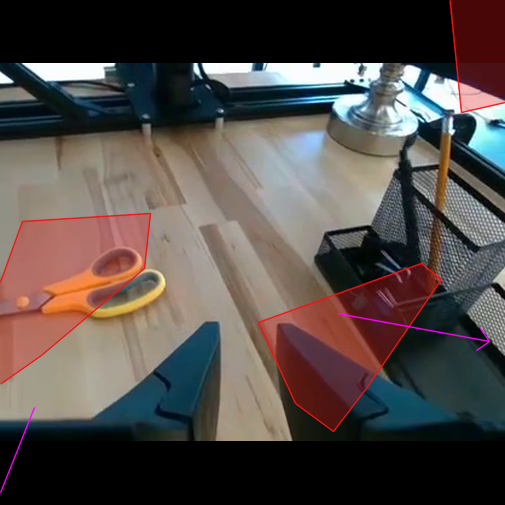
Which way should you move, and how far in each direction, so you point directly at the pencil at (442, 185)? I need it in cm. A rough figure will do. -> 18 right, 1 up
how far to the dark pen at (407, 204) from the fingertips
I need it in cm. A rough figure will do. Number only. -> 28
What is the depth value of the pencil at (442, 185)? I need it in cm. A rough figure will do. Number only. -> 34
